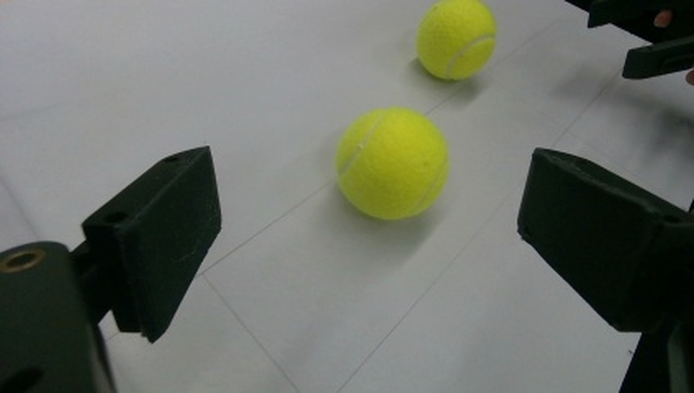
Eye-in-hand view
Operator: Which of pixel 282,125 and pixel 665,277 is the camera farther from? Answer in JSON.
Robot: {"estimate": "pixel 282,125"}
Operator: Which of pixel 195,135 and pixel 459,110 is the camera farther from? Answer in JSON.
Robot: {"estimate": "pixel 459,110"}
Operator: Which of pixel 139,76 and pixel 177,207 is the camera farther from? Answer in JSON.
Robot: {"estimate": "pixel 139,76"}
Operator: How far does pixel 282,125 sit from pixel 459,110 (inches)? Answer in JSON.
Robot: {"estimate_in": 6.0}
Operator: Estimate how far from the lens pixel 377,215 is. [inches] Answer in JSON.
Robot: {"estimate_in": 8.1}
